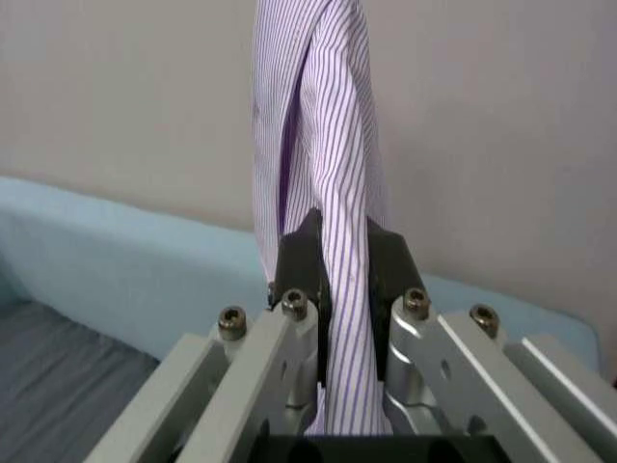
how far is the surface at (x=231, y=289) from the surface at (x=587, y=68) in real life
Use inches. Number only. 28.6
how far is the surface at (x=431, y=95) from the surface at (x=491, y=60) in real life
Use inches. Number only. 3.4
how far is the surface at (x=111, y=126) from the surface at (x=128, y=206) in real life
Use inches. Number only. 7.2
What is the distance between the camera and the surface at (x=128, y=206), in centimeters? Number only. 88.4
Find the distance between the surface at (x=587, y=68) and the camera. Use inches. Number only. 16.5
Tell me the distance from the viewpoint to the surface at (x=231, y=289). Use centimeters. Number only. 78.3
